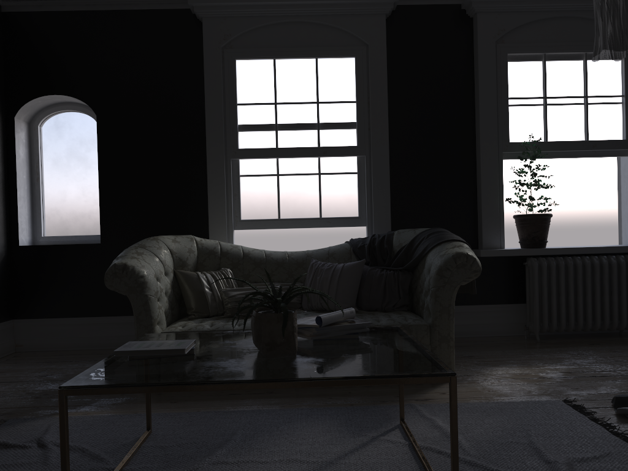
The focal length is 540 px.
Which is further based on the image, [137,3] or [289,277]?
[137,3]

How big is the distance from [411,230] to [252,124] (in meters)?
1.97

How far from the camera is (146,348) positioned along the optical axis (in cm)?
236

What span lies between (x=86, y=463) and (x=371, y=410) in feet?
5.30

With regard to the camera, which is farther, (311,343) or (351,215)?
(351,215)

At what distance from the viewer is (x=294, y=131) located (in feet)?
18.2

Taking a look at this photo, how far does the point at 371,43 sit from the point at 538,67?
173cm

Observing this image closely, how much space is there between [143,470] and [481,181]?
4255mm

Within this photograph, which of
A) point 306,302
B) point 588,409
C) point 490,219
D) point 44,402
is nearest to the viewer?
point 588,409

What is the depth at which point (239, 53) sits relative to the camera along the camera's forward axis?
5484mm

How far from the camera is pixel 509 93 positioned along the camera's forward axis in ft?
18.3

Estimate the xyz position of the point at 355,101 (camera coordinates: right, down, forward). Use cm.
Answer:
(42, -148, 554)

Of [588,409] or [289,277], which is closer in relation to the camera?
[588,409]

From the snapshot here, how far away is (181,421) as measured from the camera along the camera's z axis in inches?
127

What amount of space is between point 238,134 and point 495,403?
11.6ft

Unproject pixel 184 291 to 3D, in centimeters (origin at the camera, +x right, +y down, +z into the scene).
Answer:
(-108, 37, 451)

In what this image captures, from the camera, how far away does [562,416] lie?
3.13 meters

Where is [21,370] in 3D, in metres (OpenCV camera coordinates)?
(-2.53, 1.08, 4.71)

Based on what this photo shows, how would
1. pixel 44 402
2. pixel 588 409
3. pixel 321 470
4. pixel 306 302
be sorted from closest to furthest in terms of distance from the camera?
pixel 321 470
pixel 588 409
pixel 44 402
pixel 306 302

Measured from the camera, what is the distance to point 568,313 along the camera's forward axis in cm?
541

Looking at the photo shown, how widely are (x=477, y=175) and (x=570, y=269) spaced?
130cm

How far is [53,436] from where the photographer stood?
9.90 ft

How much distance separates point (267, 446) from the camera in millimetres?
2804
